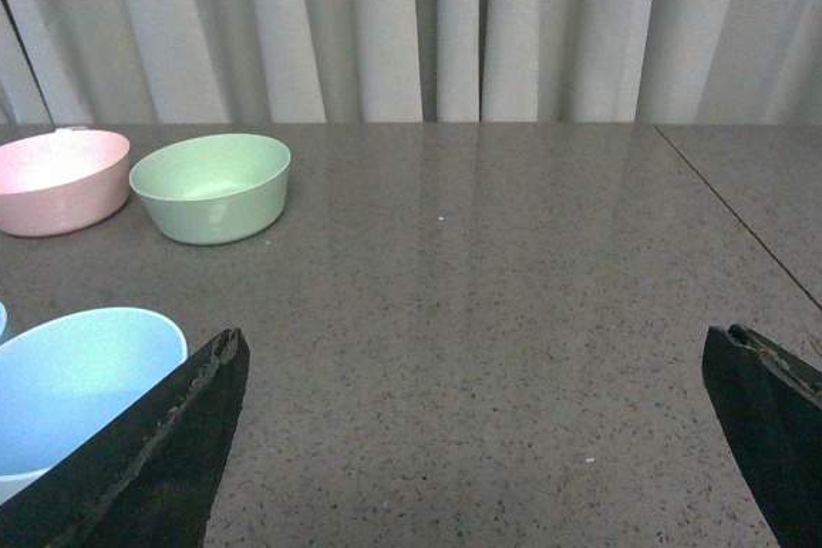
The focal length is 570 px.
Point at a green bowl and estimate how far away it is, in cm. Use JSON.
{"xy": [206, 209], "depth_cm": 38.9}
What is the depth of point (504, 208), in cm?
46.3
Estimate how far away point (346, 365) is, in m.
0.312
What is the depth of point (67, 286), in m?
0.376
